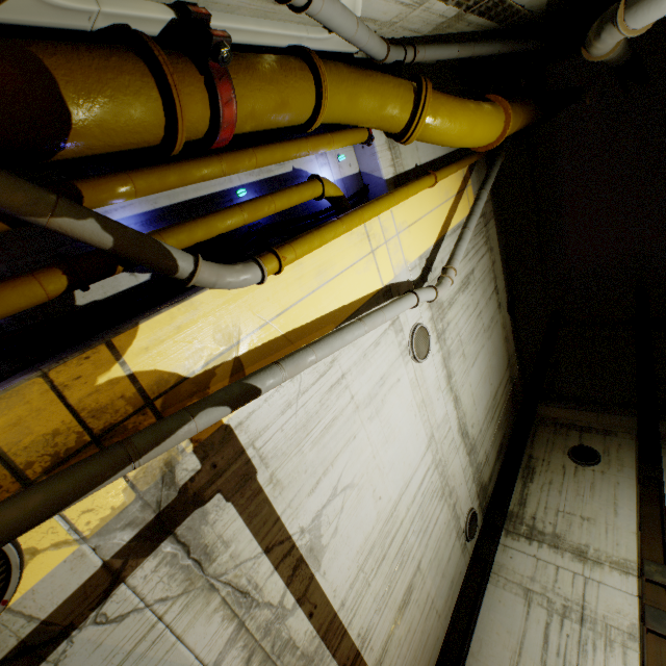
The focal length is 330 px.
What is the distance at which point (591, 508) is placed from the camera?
9242mm

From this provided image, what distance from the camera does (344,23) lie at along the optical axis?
3.58 metres

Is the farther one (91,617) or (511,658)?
(511,658)

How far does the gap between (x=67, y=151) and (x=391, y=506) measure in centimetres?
653

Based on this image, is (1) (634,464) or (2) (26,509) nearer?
(2) (26,509)

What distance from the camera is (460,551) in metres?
8.46

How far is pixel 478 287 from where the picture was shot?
953 cm

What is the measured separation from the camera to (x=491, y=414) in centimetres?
1041

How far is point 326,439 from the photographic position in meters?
4.76

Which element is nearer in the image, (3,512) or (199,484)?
(3,512)

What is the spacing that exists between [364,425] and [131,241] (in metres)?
4.19

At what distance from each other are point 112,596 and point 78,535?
2.17ft

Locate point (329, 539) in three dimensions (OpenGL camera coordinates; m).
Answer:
(-0.05, -2.98, -4.80)

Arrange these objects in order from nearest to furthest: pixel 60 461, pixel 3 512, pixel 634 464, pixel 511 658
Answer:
pixel 3 512 → pixel 60 461 → pixel 511 658 → pixel 634 464

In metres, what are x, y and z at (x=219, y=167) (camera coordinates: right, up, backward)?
(-1.23, 1.79, -3.58)

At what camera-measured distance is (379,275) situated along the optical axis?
19.0 feet

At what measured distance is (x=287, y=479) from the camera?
166 inches

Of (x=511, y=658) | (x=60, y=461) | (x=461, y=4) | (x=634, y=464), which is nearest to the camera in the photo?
(x=60, y=461)

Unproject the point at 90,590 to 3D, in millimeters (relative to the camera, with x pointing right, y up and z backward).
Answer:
(-1955, -2073, -2680)

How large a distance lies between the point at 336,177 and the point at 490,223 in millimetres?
6865

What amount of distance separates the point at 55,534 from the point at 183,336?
1.78 meters

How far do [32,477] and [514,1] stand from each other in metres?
9.66

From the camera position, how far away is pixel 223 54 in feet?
9.80
